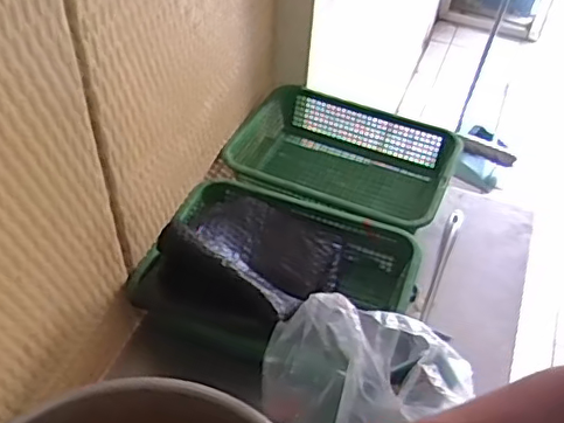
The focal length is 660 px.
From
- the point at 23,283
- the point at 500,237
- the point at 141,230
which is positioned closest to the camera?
the point at 23,283

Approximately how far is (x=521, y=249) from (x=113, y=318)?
0.65m

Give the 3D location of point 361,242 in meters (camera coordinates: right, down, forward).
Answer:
(0.121, 0.047, 0.995)

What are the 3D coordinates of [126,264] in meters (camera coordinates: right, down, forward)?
(-0.205, 0.070, 0.871)

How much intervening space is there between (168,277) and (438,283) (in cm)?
42.0

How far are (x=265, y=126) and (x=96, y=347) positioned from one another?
0.53 m

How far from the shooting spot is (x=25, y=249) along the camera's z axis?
661 mm

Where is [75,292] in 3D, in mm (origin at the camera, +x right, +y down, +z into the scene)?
(-240, 94, 765)

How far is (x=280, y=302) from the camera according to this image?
801 millimetres

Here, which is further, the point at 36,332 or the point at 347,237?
the point at 347,237

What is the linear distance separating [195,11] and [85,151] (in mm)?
251

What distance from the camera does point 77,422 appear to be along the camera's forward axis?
67.0 centimetres

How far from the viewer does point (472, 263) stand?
41.15 inches

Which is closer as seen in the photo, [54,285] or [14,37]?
[14,37]

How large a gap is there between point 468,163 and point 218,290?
5.947 ft

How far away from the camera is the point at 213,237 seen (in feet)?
2.98

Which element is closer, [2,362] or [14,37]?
[14,37]

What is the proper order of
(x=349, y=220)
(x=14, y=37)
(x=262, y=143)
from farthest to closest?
(x=262, y=143) > (x=349, y=220) > (x=14, y=37)

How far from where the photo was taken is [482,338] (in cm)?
93.4

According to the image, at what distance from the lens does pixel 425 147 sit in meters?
1.16

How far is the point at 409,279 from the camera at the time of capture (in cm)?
93.5

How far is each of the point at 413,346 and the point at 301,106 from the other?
1.828 feet

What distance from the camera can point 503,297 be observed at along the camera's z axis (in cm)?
98.6
